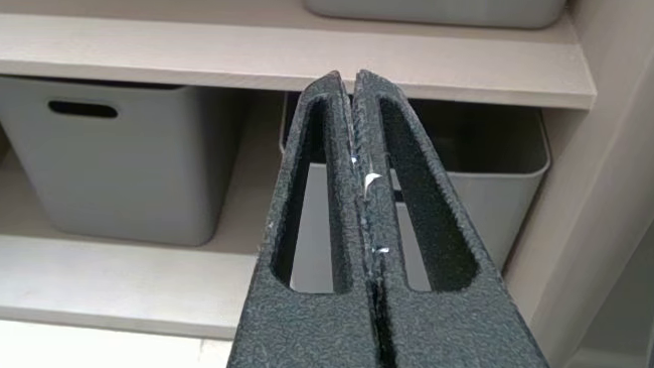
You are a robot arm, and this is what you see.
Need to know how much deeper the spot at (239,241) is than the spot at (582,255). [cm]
31.0 centimeters
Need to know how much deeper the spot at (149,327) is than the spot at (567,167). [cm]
25.9 centimeters
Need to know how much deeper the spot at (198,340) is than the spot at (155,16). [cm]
26.8 centimeters
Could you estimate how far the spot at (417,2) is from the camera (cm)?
53.6 centimeters
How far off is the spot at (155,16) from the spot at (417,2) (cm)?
23.2 centimeters
